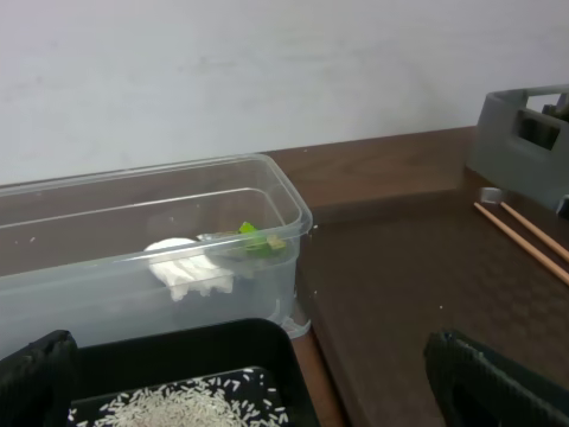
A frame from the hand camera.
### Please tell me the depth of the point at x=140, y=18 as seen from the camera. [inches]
19.1 in

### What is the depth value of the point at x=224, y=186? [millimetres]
362 mm

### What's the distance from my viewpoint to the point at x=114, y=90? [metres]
0.515 m

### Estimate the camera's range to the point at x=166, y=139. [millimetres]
567 mm

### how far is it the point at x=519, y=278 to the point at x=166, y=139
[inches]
18.5 in

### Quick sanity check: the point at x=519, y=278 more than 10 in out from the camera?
yes

